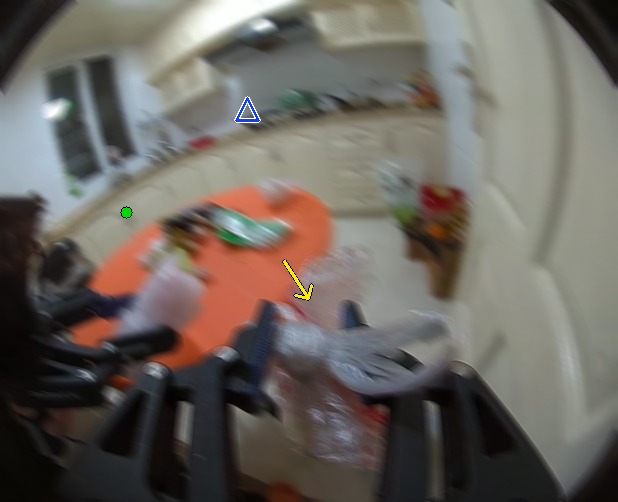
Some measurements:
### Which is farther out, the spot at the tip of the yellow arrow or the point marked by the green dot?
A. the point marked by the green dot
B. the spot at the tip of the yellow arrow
A

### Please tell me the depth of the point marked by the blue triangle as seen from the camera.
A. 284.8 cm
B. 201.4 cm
B

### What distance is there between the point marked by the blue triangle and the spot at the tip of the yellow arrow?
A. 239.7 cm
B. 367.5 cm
A

